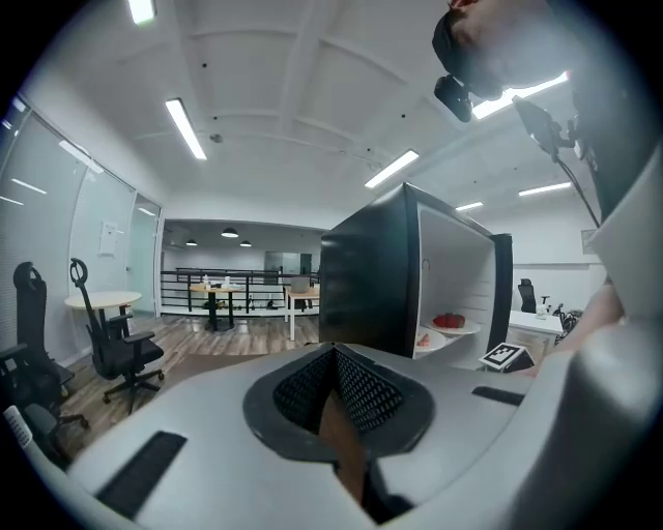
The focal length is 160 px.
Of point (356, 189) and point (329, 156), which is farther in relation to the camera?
point (356, 189)

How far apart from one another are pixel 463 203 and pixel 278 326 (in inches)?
235.34

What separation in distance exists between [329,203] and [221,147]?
2740 millimetres

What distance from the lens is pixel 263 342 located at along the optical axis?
210.6cm

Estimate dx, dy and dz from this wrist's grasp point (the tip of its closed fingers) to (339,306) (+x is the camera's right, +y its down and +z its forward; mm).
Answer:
(9, 37, 237)

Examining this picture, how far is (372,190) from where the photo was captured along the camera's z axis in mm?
4000

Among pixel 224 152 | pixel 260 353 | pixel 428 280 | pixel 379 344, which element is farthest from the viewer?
pixel 224 152

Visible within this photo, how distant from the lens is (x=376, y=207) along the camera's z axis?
22.5 cm

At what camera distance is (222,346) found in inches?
70.66

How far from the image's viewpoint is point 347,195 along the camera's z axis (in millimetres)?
3791

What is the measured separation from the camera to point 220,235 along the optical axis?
4005 mm

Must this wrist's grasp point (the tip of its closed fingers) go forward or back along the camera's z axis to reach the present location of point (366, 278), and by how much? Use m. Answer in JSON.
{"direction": "forward", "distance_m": 0.141}

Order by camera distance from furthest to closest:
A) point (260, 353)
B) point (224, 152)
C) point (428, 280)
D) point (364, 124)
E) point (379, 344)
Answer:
point (224, 152)
point (364, 124)
point (260, 353)
point (428, 280)
point (379, 344)

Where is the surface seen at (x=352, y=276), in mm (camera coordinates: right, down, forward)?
(39, 19, 293)

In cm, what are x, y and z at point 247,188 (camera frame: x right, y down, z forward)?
(-184.1, -170.1, 295.2)

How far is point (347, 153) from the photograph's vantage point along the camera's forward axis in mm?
2315

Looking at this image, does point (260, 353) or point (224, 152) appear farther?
point (224, 152)

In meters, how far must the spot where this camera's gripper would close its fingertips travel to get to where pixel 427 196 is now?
0.224

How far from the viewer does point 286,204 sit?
130.24 inches

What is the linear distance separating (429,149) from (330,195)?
7.840ft

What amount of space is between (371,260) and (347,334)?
171mm

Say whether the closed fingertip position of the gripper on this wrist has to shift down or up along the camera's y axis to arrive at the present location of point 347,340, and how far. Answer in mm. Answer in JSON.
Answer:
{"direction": "down", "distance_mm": 101}

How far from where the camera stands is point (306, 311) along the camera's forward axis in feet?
12.614

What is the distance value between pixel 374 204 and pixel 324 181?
3868 millimetres

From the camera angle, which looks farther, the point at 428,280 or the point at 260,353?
the point at 260,353

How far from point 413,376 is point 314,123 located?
3359 millimetres

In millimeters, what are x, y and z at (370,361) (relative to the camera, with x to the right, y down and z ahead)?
(22, 54, 80)
